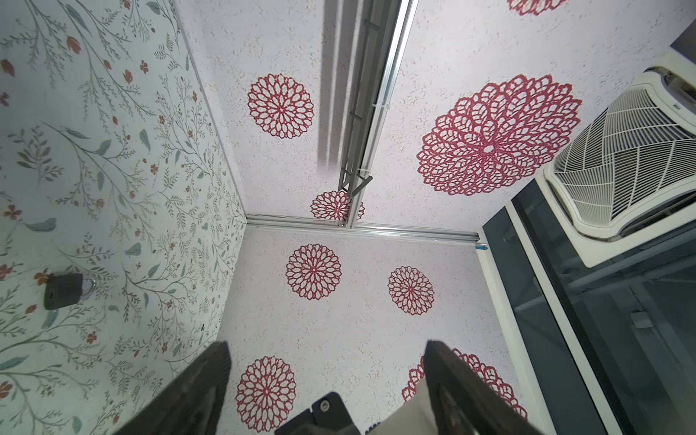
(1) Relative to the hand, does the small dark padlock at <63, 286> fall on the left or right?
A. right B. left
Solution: B
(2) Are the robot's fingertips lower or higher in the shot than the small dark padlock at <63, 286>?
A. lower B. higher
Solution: A
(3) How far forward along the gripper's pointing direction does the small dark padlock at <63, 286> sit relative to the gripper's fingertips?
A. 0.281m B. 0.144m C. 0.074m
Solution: B
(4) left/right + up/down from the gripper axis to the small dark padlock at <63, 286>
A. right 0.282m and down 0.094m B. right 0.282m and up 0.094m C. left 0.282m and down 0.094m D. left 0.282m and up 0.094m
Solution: C
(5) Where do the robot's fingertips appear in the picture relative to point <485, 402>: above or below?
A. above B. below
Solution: A
